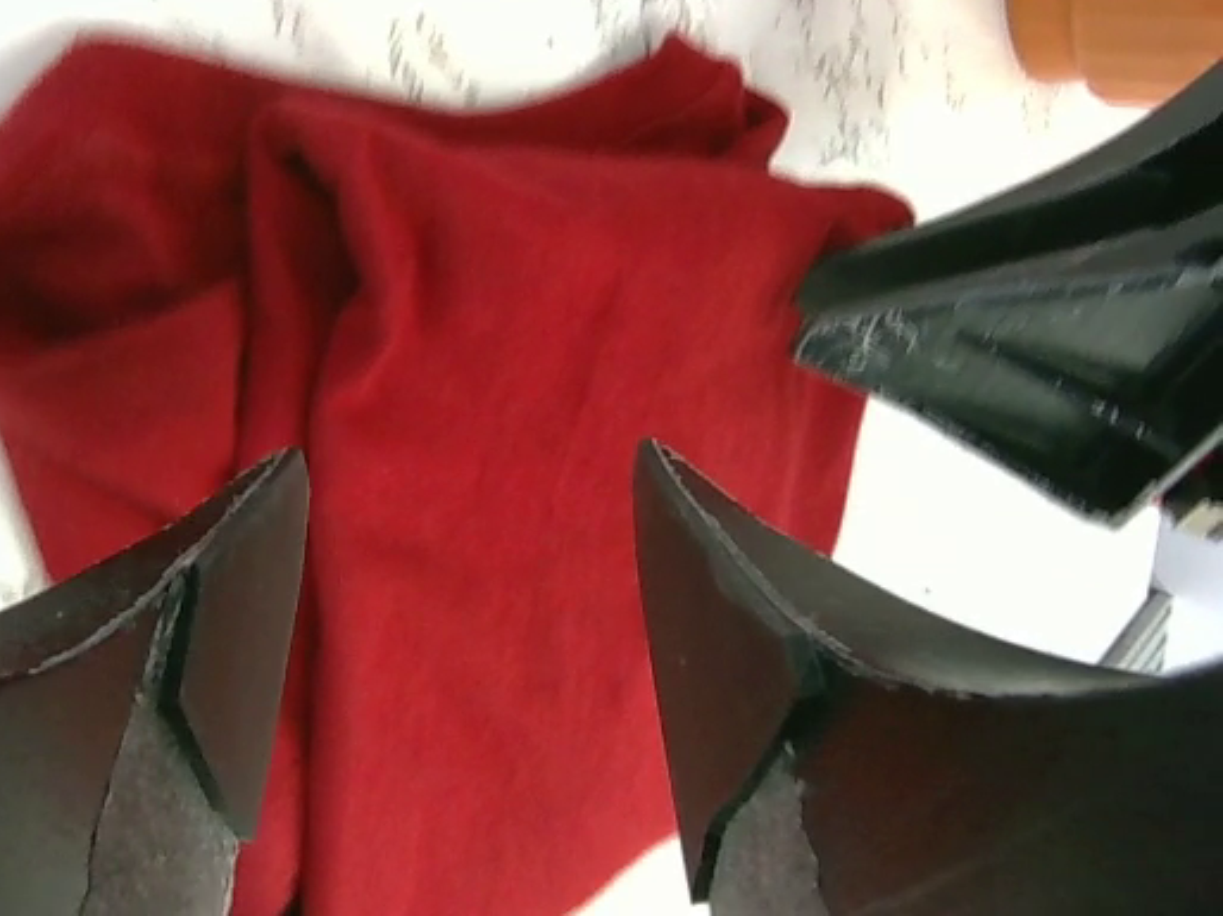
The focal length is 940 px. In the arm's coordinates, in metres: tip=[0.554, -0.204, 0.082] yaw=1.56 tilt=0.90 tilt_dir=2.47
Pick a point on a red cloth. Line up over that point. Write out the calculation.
Red cloth: pixel (201, 267)
Where the gripper would land: (354, 417)
Offset right in the picture ≈ -0.022 m
Offset up in the picture ≈ 0.029 m
Picture right, in the arm's axes = (cos(yaw), sin(yaw)) = (cos(1.56), sin(1.56)) = (0.011, 1.000)
Picture up, in the arm's axes = (-sin(yaw), cos(yaw)) = (-1.000, 0.011)
Move = offset right × picture right + offset up × picture up = -0.022 × (0.011, 1.000) + 0.029 × (-1.000, 0.011) = (-0.029, -0.022) m
New position = tip + move = (0.554, -0.204) + (-0.029, -0.022) = (0.525, -0.226) m
Length of the move = √((-0.029)² + (-0.022)²) = 0.036 m
Lined up to begin with (within 0.02 m)? 0.036 ≥ 0.02, so no
